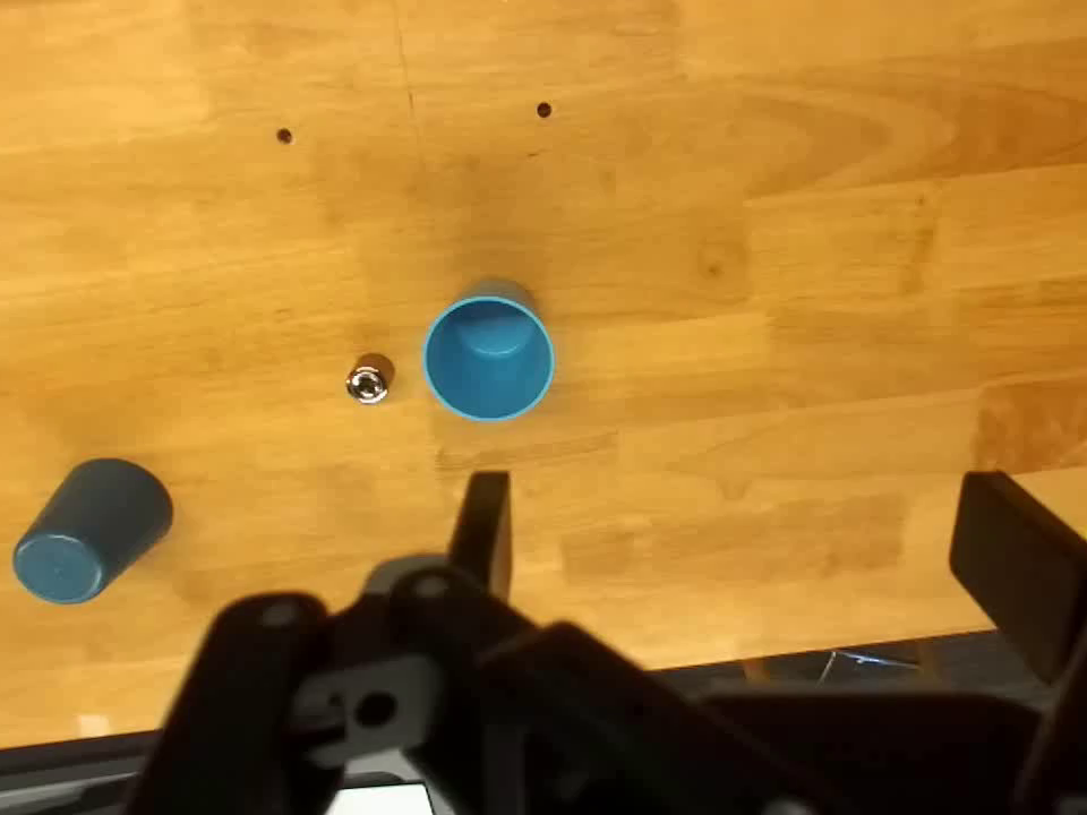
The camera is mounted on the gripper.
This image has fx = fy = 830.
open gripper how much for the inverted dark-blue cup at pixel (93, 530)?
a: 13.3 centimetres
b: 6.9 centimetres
b
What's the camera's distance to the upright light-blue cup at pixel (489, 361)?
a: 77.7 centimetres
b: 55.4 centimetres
b
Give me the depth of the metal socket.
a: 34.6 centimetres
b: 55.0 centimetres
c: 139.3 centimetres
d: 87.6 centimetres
b
